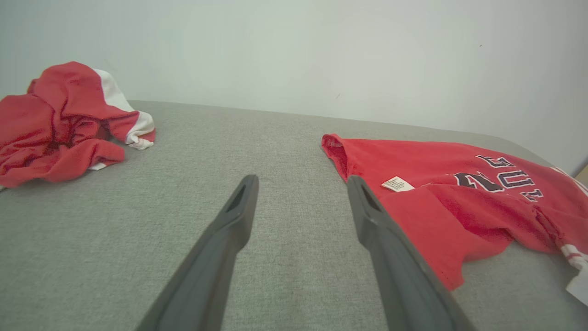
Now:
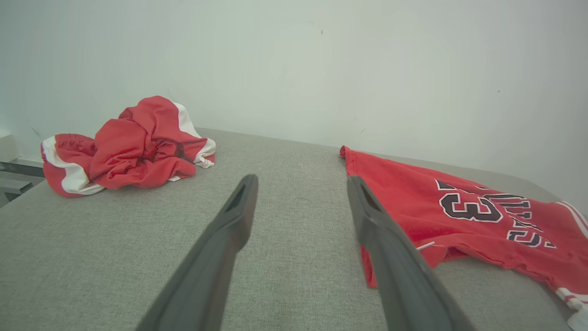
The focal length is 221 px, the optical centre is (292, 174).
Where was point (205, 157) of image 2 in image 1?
[139, 136]
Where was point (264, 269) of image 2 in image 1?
hidden
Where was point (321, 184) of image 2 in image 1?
[287, 159]
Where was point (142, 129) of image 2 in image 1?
[47, 106]
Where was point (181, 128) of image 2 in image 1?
[107, 102]
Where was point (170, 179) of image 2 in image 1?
[92, 168]
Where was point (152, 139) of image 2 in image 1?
[63, 117]
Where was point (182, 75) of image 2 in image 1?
[119, 39]
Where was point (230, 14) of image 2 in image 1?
out of view
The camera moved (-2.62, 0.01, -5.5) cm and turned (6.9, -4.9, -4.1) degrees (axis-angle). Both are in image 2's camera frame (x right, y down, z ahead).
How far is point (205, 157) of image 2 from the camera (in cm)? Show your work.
In image 1: (139, 136)
Lens distortion: small
Corrected for the turn = (139, 136) rotated by (-6.9, 4.9, 4.1) degrees = (169, 155)
Parallax in x = 169 − 205 = -36 px
Pixels from centre = 169 − 292 = -123 px
Depth = (focal length × move right − pixels from centre × move ahead) / parallax = (221 × (-2.62) − (-123) × (-5.5)) / (-36) = (-579.02 − 676.5) / (-36) = -1255.52 / (-36) = 34.9 cm
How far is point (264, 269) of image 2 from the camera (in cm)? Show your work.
In image 1: hidden, so can't triangulate
Depth by eye ≈ 21.7 cm
